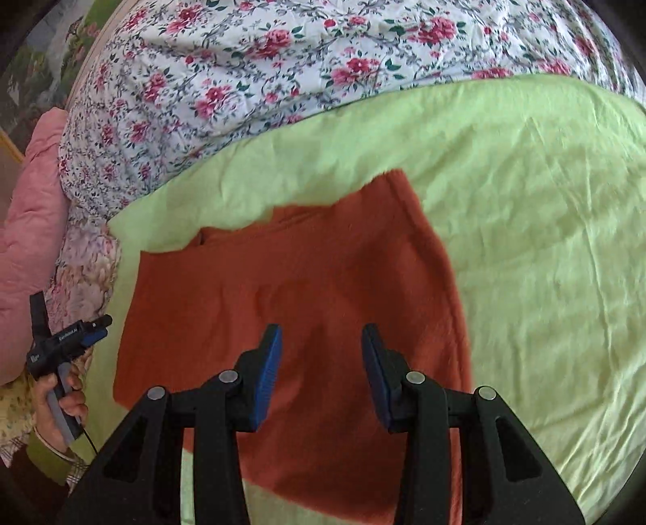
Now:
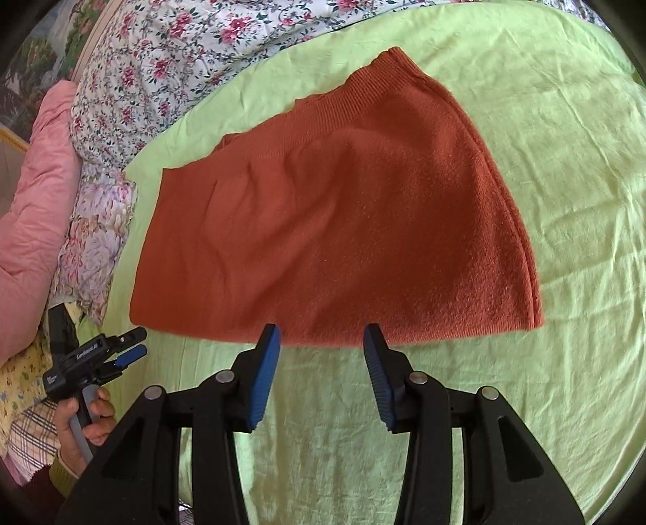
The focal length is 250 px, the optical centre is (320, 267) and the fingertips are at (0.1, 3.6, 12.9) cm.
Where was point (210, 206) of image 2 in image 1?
[185, 316]
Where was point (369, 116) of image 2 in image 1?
[351, 272]
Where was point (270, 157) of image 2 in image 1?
[242, 287]
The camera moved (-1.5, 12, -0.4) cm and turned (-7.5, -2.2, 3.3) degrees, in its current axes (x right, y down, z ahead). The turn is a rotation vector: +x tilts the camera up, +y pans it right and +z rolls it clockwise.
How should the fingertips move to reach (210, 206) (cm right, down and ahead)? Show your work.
Match in image 1: (185, 316)
Lens distortion: too large to triangulate
Estimated depth: about 28.5 cm
Right of the camera: about -13.9 cm
Down from the camera: about -7.7 cm
Offset = (right, down, depth) - fingertips = (-13.9, -7.7, 28.5) - (0.1, 3.6, 12.9) = (-14.0, -11.3, 15.6) cm
Would closing now pinch that exact spot? no
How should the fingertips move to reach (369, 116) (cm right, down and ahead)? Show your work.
Match in image 1: (351, 272)
Lens distortion: too large to triangulate
Estimated depth: about 20.1 cm
Right of the camera: about 4.6 cm
Down from the camera: about -14.3 cm
Offset = (right, down, depth) - fingertips = (4.6, -14.3, 20.1) - (0.1, 3.6, 12.9) = (4.5, -17.9, 7.2) cm
Would closing now pinch that exact spot? no
